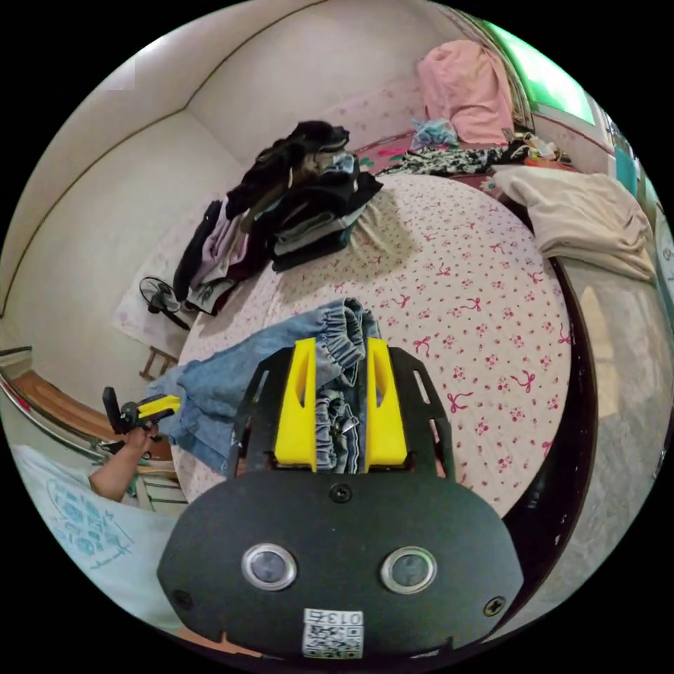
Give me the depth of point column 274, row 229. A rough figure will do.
20 in

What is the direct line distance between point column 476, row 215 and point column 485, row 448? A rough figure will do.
20 in

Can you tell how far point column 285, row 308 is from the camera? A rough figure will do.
22 in

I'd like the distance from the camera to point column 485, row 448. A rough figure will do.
8 in

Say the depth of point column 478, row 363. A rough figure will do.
10 in

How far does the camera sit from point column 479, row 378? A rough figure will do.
9 in

